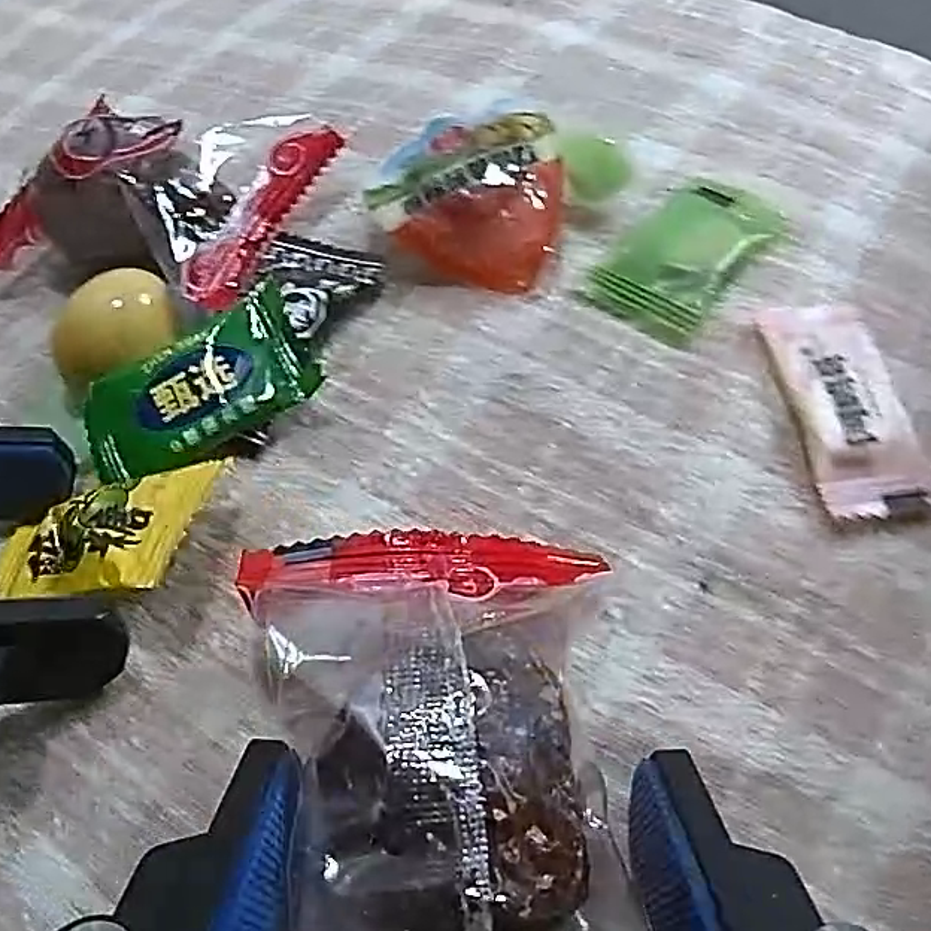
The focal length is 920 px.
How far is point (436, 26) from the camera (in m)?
0.23
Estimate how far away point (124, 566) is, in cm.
13.8
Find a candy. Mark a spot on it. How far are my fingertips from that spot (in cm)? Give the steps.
Where the fingertips would meet: pixel (465, 790), depth ≈ 12.9 cm
Candy: pixel (215, 385), depth ≈ 15.5 cm
Ahead = object depth - fingertip depth = 15.5 - 12.9 = 2.6 cm
Right of the fingertips ≈ -4.3 cm
Down from the fingertips ≈ -6.3 cm
Distance = √(ahead² + right² + down²) = √(2.6² + (-4.3)² + (-6.3)²) = 8.1 cm
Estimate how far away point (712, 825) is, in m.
0.10
